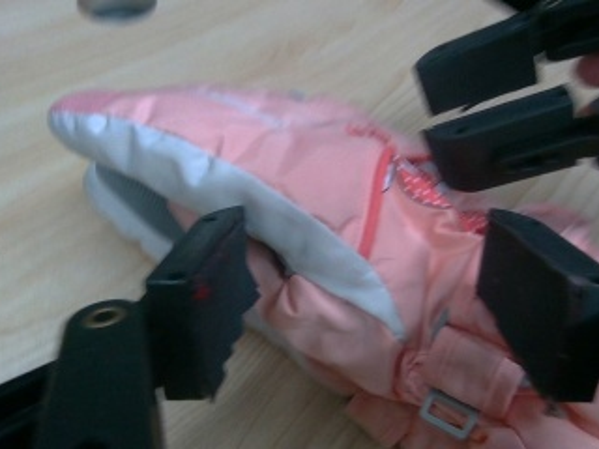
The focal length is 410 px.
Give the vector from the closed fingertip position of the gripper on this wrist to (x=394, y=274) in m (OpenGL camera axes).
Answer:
(0.008, -0.006, 0.003)

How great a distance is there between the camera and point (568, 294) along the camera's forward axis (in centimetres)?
6.3

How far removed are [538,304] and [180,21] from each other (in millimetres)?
280

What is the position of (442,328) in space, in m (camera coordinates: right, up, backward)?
(0.035, -0.025, -0.097)

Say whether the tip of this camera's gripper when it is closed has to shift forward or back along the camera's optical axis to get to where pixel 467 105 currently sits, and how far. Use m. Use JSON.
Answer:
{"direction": "forward", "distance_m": 0.037}

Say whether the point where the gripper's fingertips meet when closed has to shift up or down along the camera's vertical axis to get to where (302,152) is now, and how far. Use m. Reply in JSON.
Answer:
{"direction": "up", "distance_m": 0.029}

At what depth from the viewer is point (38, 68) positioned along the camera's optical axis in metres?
0.241

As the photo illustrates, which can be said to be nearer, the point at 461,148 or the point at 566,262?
the point at 566,262

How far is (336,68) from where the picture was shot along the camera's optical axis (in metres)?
0.265

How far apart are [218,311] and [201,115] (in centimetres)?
7.8

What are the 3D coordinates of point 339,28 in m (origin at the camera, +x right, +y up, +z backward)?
(0.029, 0.140, -0.288)

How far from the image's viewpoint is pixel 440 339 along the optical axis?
9.9 cm

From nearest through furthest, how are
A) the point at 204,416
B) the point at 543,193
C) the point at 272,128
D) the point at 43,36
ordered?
the point at 272,128 → the point at 204,416 → the point at 543,193 → the point at 43,36

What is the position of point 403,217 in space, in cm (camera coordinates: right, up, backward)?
(3.0, 0.2, -11.5)

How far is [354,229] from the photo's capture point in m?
0.112

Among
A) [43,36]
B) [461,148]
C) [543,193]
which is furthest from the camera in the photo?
[43,36]

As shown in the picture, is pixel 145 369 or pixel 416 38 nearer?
pixel 145 369

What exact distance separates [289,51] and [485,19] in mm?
170

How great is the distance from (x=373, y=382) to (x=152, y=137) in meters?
0.096

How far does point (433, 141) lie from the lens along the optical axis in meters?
0.116

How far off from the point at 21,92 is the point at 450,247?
0.795 ft

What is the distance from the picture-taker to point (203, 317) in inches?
2.85

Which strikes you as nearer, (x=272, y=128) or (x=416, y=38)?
(x=272, y=128)

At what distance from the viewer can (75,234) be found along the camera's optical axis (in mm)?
190

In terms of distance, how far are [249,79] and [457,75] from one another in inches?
5.70

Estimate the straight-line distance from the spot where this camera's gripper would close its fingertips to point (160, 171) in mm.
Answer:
63

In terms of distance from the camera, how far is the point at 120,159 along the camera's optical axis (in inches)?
5.12
